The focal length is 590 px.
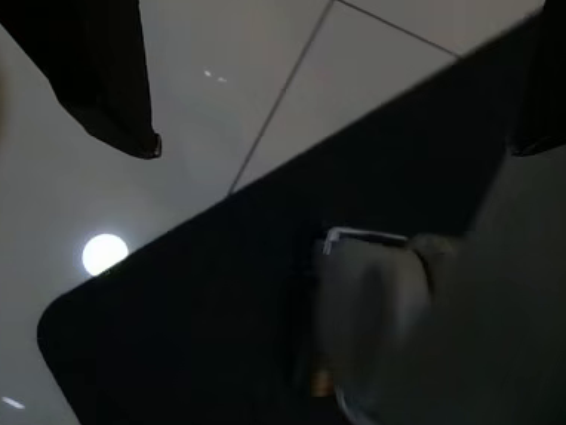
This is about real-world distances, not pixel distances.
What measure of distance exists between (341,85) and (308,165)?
0.105 meters

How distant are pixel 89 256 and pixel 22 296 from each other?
2.88 inches

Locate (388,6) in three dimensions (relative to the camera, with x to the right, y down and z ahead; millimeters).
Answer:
(125, -243, 692)

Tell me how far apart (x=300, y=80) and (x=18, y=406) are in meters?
0.436

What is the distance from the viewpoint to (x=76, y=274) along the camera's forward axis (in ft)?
1.892

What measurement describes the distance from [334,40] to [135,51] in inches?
23.86

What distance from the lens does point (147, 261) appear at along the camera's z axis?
1.919 ft

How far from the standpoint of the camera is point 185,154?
0.621m

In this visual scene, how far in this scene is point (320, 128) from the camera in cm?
64.4

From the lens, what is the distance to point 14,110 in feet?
1.995

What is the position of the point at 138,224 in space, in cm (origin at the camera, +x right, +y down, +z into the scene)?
(-14.7, 1.3, 59.8)

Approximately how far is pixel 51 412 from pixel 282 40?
0.455 meters

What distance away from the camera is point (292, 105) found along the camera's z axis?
0.648 meters

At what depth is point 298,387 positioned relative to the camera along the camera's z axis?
1.844ft

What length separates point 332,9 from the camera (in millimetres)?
682

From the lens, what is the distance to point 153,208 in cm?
60.4

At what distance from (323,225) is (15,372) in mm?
331

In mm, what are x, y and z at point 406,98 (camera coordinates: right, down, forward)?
(139, -128, 659)
